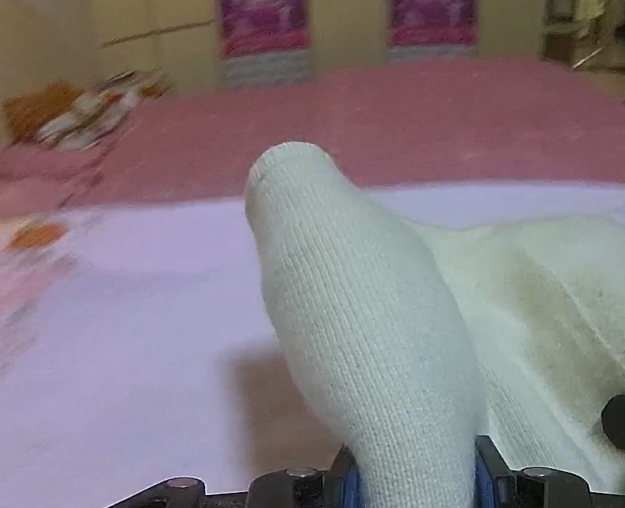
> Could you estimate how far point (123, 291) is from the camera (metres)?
It's 0.352 m away.
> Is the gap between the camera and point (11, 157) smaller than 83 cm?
no
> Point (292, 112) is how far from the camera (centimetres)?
It's about 156.2 cm away.
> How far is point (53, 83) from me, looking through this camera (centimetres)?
It's 169.4 cm away.
